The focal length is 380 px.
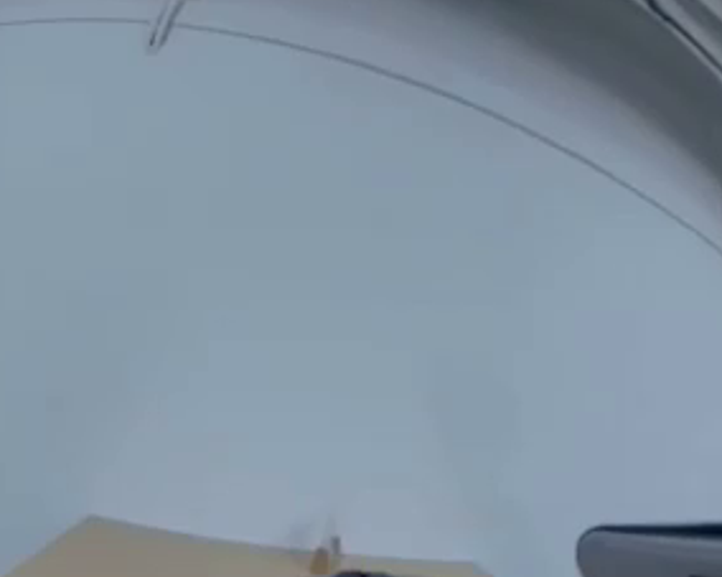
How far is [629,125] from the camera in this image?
1423mm

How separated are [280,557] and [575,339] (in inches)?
38.62

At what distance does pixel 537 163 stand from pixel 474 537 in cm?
110.9

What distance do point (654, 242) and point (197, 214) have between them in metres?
1.50

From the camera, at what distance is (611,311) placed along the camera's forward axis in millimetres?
1115

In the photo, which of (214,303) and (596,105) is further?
(596,105)

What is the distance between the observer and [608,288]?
113.5cm

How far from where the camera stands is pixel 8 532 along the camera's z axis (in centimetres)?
53.6

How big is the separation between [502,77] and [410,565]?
149.8 centimetres

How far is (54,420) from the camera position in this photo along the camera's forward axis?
2.116ft

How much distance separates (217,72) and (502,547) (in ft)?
4.80

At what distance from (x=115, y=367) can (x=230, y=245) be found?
36.7cm

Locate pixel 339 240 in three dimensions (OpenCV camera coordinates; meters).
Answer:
(-0.050, -0.115, 0.923)

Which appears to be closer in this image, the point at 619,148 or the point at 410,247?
the point at 410,247

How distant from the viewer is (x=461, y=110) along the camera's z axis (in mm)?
1142

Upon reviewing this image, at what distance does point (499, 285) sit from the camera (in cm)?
101.2

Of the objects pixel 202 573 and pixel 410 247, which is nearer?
pixel 202 573

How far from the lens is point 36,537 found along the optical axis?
0.55 meters

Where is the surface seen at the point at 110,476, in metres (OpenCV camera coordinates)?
(-0.534, 0.373, 0.646)

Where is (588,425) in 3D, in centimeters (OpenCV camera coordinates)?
(67.5, 37.1, 98.7)

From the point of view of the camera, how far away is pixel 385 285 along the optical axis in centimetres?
92.4

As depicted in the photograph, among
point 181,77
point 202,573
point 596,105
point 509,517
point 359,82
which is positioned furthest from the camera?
point 596,105

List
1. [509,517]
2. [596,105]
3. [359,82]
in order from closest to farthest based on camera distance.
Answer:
1. [509,517]
2. [359,82]
3. [596,105]
